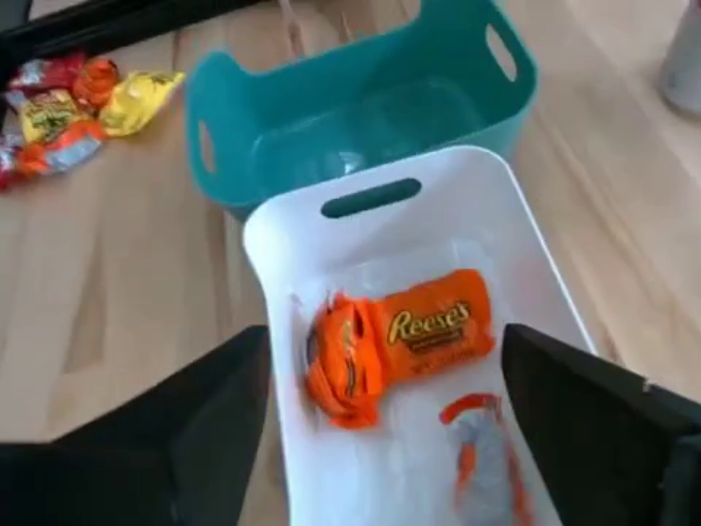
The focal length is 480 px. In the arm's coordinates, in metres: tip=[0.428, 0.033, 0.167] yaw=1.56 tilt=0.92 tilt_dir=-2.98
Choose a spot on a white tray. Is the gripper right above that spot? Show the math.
White tray: pixel (530, 250)
Spot straight below the gripper: (439, 458)
Error right in the picture ≈ 0.054 m
Error up in the picture ≈ 0.081 m
Picture right, in the arm's axes = (cos(yaw), sin(yaw)) = (cos(1.56), sin(1.56)) = (0.011, 1.000)
Picture up, in the arm's axes = (-sin(yaw), cos(yaw)) = (-1.000, 0.011)
Move = error right · picture right + error up · picture up = 0.054 · (0.011, 1.000) + 0.081 · (-1.000, 0.011) = (-0.080, 0.055) m
Target = tip + move = (0.428, 0.033) + (-0.080, 0.055) = (0.348, 0.088) m
Length of the move = √((-0.080)² + 0.055²) = 0.097 m
Lined up (within 0.02 m)? 0.097 ≥ 0.02, so no
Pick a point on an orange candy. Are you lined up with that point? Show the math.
Orange candy: pixel (399, 344)
Spot straight below the gripper: (439, 458)
Error right in the picture ≈ -0.015 m
Error up in the picture ≈ 0.055 m
Picture right, in the arm's axes = (cos(yaw), sin(yaw)) = (cos(1.56), sin(1.56)) = (0.011, 1.000)
Picture up, in the arm's axes = (-sin(yaw), cos(yaw)) = (-1.000, 0.011)
Move = error right · picture right + error up · picture up = -0.015 · (0.011, 1.000) + 0.055 · (-1.000, 0.011) = (-0.055, -0.014) m
Target = tip + move = (0.428, 0.033) + (-0.055, -0.014) = (0.373, 0.019) m
Length of the move = √((-0.055)² + (-0.014)²) = 0.057 m
Lined up (within 0.02 m)? 0.057 ≥ 0.02, so no
